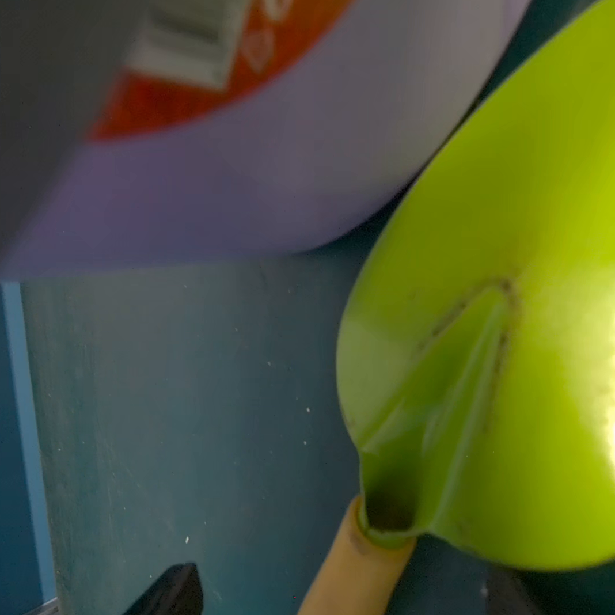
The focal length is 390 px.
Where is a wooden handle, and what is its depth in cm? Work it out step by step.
Location: (341, 610)
Opposite edges: (315, 578), (385, 609)
Apparent size = √((385 − 315)² + (609 − 578)²) = 77 px
True size ≈ 2.0 cm
Distance from the camera = focal length × true size ÷ apparent size = 390 × 2.0 ÷ 77 = 10.1 cm
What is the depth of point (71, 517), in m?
0.35
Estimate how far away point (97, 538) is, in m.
0.31
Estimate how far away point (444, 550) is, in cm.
10.1
